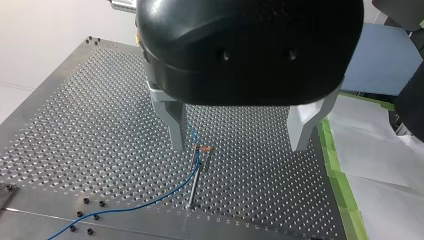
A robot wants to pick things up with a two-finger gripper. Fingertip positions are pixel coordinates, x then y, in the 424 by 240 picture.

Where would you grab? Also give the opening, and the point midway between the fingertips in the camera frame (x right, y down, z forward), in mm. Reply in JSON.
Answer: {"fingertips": [[186, 189], [200, 192]], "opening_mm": 29, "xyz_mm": [-44, 123, 604]}

